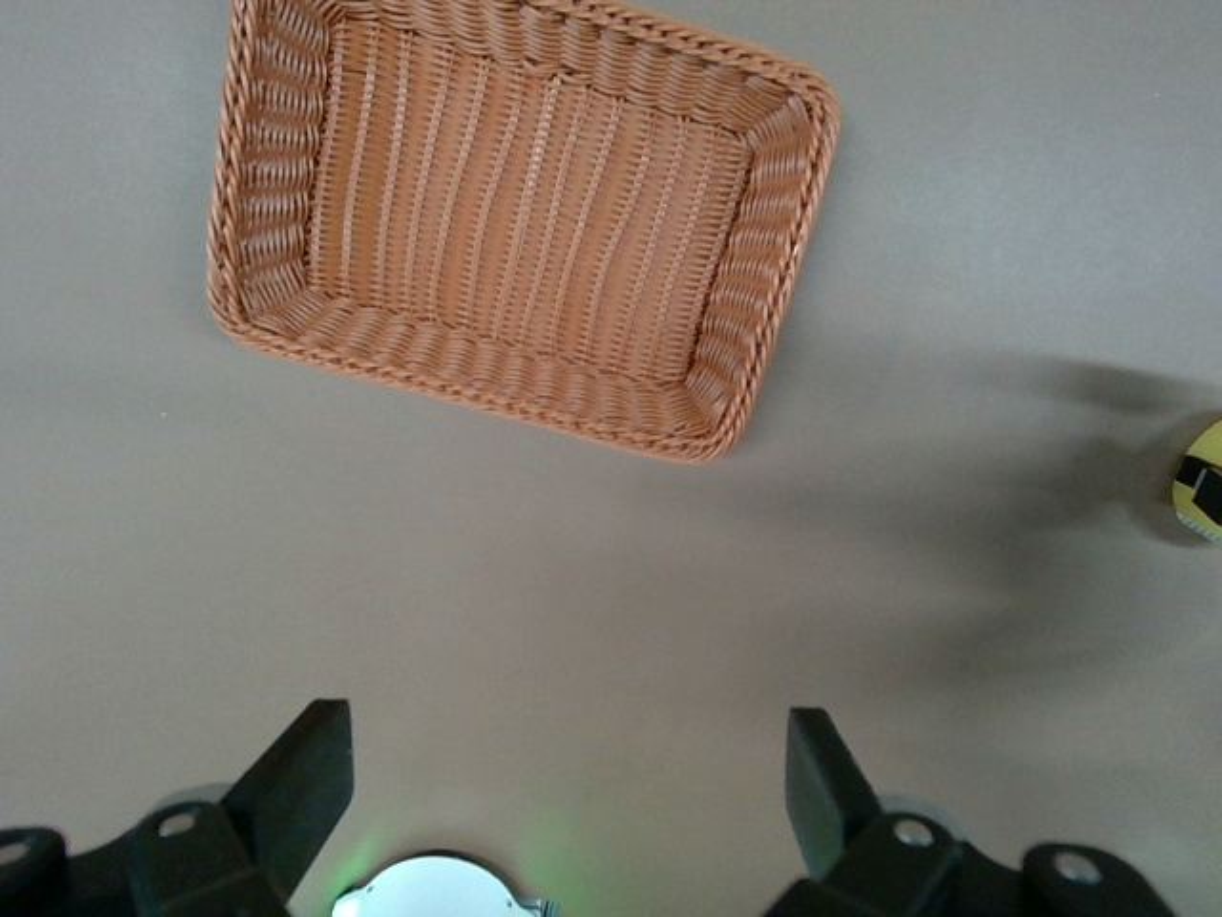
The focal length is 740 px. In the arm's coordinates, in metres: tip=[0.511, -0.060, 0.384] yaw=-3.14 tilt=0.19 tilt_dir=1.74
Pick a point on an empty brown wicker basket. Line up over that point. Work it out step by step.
Empty brown wicker basket: at (480, 373)
Going straight down, the gripper lands at: (583, 424)
Gap right in the picture ≈ -0.068 m
Gap up in the picture ≈ 0.032 m
Picture right, in the arm's axes = (cos(yaw), sin(yaw)) = (cos(-3.14), sin(-3.14)) = (-1.000, -0.002)
Picture up, in the arm's axes = (-sin(yaw), cos(yaw)) = (0.002, -1.000)
Move = gap right × picture right + gap up × picture up = -0.068 × (-1.000, -0.002) + 0.032 × (0.002, -1.000) = (0.068, -0.032) m
Target = tip + move = (0.511, -0.060) + (0.068, -0.032) = (0.579, -0.092) m
Length of the move = √(0.068² + (-0.032)²) = 0.075 m
Lined up to begin with (within 0.02 m)? 0.075 ≥ 0.02, so no
